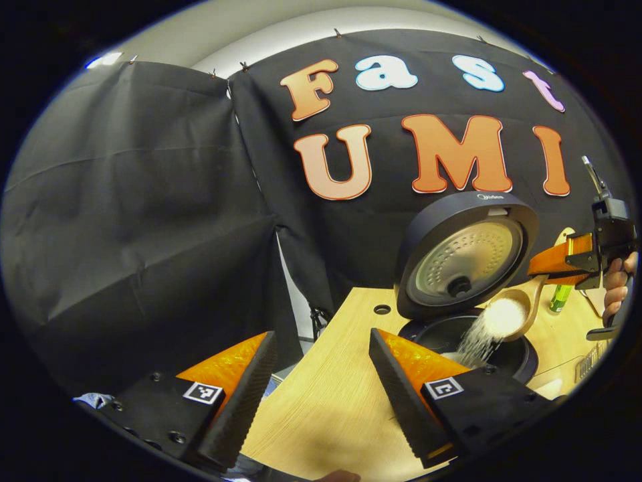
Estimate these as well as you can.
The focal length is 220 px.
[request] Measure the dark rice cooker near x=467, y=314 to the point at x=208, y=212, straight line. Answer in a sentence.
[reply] The dark rice cooker near x=467, y=314 and the point at x=208, y=212 are 0.845 meters apart.
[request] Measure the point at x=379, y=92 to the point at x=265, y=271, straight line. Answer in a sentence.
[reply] The point at x=379, y=92 and the point at x=265, y=271 are 1.003 meters apart.
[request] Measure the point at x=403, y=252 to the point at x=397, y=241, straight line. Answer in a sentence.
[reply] The point at x=403, y=252 and the point at x=397, y=241 are 0.546 meters apart.
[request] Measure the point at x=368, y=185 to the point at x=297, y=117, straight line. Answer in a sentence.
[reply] The point at x=368, y=185 and the point at x=297, y=117 are 0.472 meters apart.
